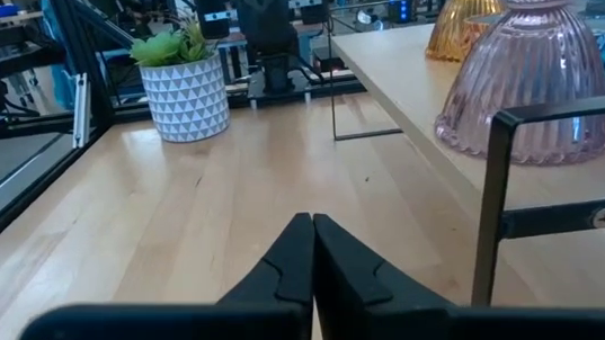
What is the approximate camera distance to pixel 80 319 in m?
0.033

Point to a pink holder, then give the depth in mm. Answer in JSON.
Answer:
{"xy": [535, 70], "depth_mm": 160}

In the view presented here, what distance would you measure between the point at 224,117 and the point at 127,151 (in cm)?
16.8

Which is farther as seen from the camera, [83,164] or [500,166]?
[83,164]

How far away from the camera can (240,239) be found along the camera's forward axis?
0.360 m

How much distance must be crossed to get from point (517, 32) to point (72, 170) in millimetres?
585

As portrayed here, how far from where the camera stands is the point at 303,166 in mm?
480

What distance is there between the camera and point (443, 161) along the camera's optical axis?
173mm

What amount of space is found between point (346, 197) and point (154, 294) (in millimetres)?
214

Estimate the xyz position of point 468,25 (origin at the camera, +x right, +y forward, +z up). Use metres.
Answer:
(0.132, 0.301, 0.116)

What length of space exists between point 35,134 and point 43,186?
0.914 feet

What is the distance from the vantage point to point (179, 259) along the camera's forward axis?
34.1 cm

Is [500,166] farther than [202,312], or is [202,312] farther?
[500,166]

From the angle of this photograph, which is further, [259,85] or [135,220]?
[259,85]

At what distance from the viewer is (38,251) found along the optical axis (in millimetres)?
368

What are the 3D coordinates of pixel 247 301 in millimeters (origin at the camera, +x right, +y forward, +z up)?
(-9, 59, -21)

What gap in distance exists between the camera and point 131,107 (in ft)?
2.331

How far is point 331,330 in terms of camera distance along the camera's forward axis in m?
0.083
